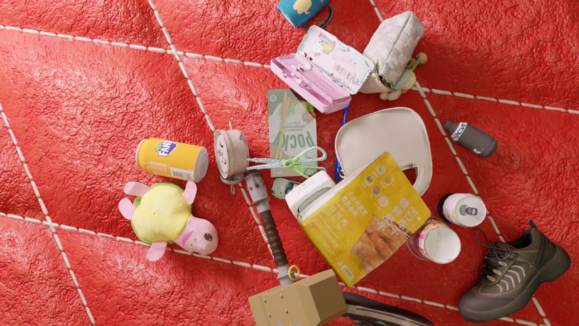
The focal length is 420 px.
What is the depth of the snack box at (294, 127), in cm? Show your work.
Edge pixels: (288, 88), (292, 176)
Physical span ≈ 19.0 cm
Span in pixels = √((292 - 288)² + (176 - 88)²) = 88 px
Depth = focal length · physical span / span in pixels = 420 · 19.0 / 88 = 90.7 cm
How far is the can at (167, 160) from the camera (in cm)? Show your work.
Edge pixels: (136, 152), (207, 166)
Physical span ≈ 16.1 cm
Span in pixels = √((207 - 136)² + (166 - 152)²) = 72 px
Depth = focal length · physical span / span in pixels = 420 · 16.1 / 72 = 93.9 cm
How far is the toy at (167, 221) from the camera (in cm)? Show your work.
Edge pixels: (125, 184), (216, 248)
Physical span ≈ 24.1 cm
Span in pixels = √((216 - 125)² + (248 - 184)²) = 111 px
Depth = focal length · physical span / span in pixels = 420 · 24.1 / 111 = 91.2 cm
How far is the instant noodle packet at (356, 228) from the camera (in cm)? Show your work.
Edge pixels: (318, 251), (411, 184)
Physical span ≈ 22.2 cm
Span in pixels = √((411 - 318)² + (251 - 184)²) = 115 px
Depth = focal length · physical span / span in pixels = 420 · 22.2 / 115 = 81.1 cm
